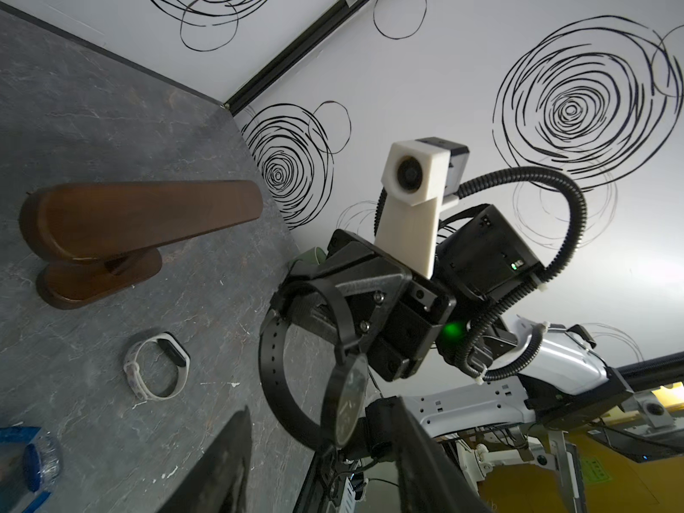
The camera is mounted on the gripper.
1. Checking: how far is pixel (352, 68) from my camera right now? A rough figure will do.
about 724mm
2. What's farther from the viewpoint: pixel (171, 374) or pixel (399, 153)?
pixel (171, 374)
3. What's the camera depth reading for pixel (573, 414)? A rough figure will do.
about 406mm
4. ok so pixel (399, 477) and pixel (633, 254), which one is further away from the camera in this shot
pixel (633, 254)
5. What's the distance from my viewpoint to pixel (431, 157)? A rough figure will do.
about 170mm
